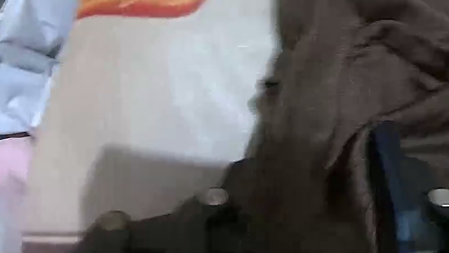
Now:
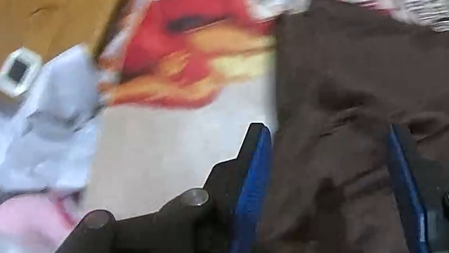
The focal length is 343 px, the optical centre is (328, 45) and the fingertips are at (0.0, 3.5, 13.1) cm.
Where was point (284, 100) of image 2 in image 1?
[290, 14]
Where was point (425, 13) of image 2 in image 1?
out of view
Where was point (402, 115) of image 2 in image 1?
out of view
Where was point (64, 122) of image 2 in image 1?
[45, 53]
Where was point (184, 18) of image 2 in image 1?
out of view
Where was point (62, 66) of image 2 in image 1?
out of view
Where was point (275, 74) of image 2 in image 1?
out of view
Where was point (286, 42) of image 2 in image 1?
out of view
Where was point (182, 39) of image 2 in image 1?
out of view
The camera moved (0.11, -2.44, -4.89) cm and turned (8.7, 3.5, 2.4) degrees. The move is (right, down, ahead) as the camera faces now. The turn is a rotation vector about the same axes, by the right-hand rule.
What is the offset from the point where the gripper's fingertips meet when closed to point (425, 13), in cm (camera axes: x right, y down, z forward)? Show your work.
In image 1: out of view, so can't triangulate
Depth: about 31.5 cm
Right of the camera: about 9.2 cm
Down from the camera: about -3.0 cm
From the fingertips = (right, down, depth) - fingertips = (9.2, -3.0, 31.5) - (0.0, 3.5, 13.1) = (9.2, -6.5, 18.4) cm
Is that point where the fingertips would close? no
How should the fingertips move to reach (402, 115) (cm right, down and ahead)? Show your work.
In image 1: out of view, so can't triangulate
Depth: about 18.9 cm
Right of the camera: about 4.2 cm
Down from the camera: about 4.0 cm
From the fingertips = (right, down, depth) - fingertips = (4.2, 4.0, 18.9) - (0.0, 3.5, 13.1) = (4.2, 0.5, 5.8) cm
Is that point where the fingertips would close? no
